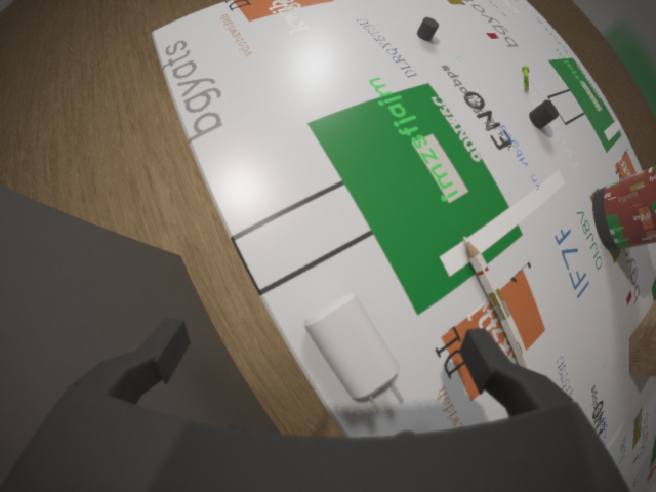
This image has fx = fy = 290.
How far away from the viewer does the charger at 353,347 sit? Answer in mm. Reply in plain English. Roughly 122 millimetres from the viewpoint.
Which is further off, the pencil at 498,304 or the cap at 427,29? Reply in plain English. That's the cap.
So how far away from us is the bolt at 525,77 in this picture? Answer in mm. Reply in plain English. The bolt at 525,77 sits about 194 millimetres away.
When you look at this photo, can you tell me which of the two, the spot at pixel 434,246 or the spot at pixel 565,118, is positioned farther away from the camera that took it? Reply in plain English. I think the spot at pixel 565,118.
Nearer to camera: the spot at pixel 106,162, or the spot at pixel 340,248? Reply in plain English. The spot at pixel 340,248 is nearer.
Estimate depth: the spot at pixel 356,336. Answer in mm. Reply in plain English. The spot at pixel 356,336 sits about 123 millimetres away.
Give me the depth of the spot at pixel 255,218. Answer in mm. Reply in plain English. 149 millimetres or so.
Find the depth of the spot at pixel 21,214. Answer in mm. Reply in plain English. Depth: 196 millimetres.
